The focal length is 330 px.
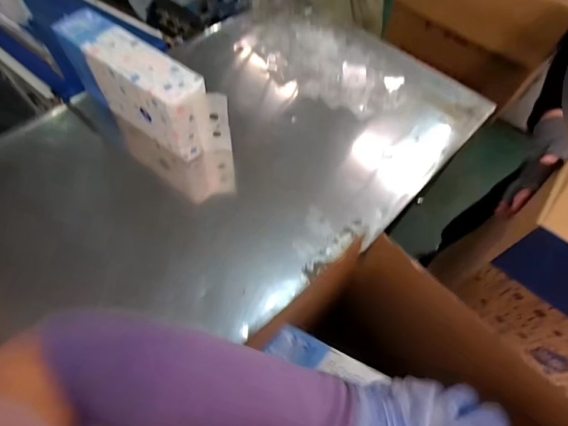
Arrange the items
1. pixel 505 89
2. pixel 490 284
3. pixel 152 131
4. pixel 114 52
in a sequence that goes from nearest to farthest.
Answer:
pixel 490 284 < pixel 114 52 < pixel 152 131 < pixel 505 89

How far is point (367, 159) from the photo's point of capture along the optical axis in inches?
29.48

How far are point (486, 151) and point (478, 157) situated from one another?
1.44 inches

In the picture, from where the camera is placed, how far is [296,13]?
37.92 inches

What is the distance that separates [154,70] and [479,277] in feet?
2.140

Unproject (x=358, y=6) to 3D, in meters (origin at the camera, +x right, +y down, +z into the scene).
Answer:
(0.361, -1.004, 1.616)

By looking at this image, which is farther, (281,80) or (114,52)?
(281,80)

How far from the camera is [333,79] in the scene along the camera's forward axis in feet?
2.706

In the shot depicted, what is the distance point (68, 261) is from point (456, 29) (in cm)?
123.7

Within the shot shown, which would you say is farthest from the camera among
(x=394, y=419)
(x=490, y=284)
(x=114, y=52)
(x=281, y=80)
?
(x=281, y=80)

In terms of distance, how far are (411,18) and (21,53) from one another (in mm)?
1176

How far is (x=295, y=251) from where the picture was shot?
0.600 metres

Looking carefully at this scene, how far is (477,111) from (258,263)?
0.655 m

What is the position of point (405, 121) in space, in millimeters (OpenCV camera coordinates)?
(289, -219, 797)

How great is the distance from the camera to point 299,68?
2.738ft

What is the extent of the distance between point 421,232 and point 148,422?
145.4cm

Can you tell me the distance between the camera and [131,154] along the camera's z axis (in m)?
0.820

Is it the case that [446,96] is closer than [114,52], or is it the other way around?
[114,52]

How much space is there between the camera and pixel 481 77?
1133mm

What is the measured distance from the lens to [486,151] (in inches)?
52.49

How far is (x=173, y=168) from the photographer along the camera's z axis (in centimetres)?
75.1

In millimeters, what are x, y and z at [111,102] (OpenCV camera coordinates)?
(-372, -238, 703)
